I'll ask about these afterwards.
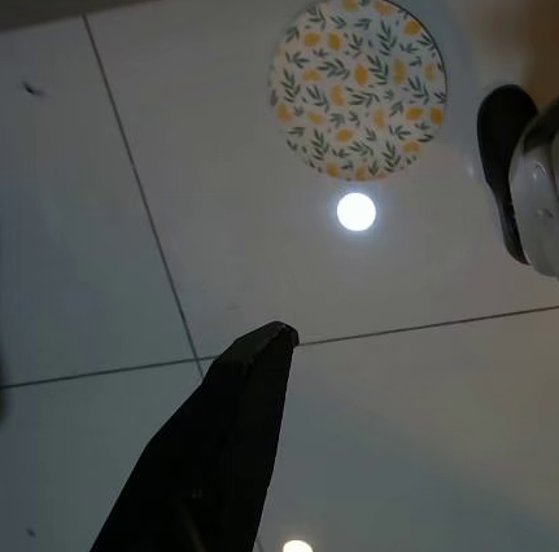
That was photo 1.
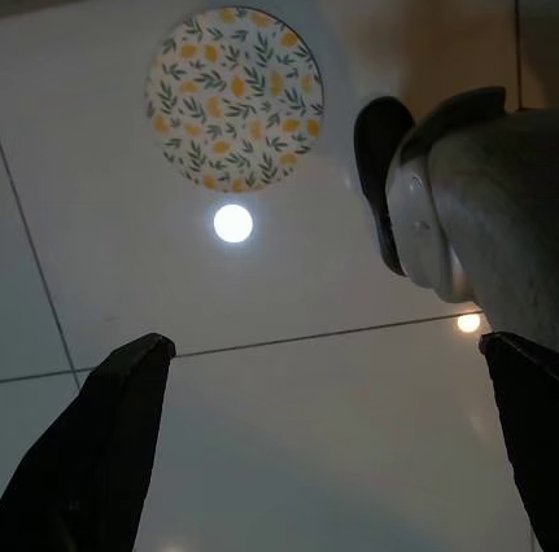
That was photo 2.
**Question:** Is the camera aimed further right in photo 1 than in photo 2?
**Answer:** No

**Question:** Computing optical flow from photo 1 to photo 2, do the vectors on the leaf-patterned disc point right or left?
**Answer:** Left

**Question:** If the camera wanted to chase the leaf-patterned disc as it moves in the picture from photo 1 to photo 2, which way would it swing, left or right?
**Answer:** Left

